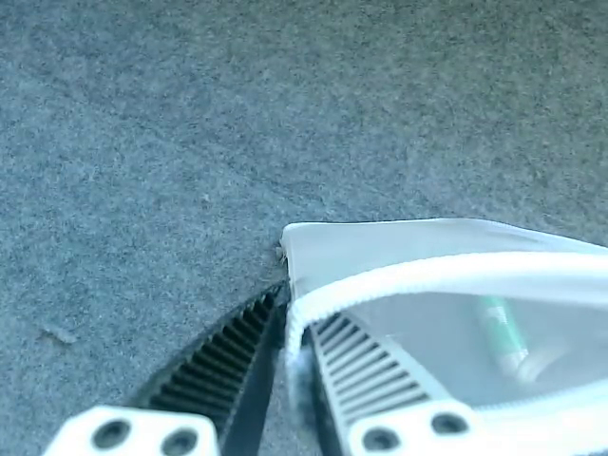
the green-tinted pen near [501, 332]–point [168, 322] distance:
215 millimeters
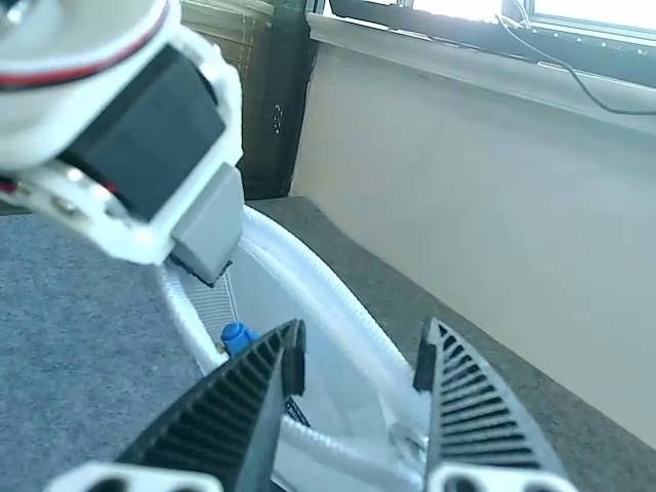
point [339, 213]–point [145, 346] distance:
409 millimeters
